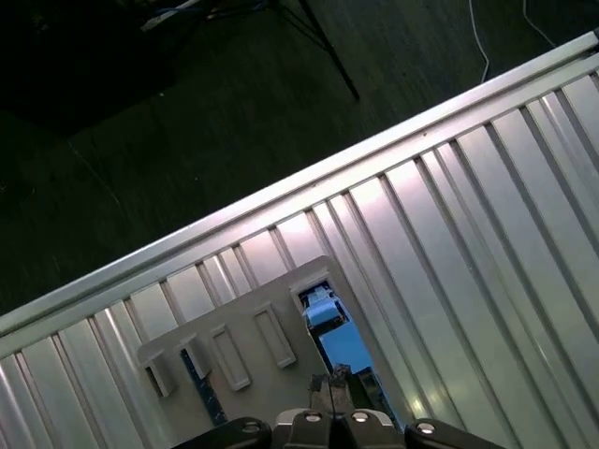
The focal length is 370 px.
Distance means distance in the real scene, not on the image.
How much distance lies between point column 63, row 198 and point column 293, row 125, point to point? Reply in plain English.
About 76.4 cm apart.
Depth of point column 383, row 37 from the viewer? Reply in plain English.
Roughly 118.6 cm.
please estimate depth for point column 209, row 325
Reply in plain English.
34.5 cm from the camera.
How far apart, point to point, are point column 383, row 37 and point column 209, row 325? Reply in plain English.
About 115.4 cm, straight-line.
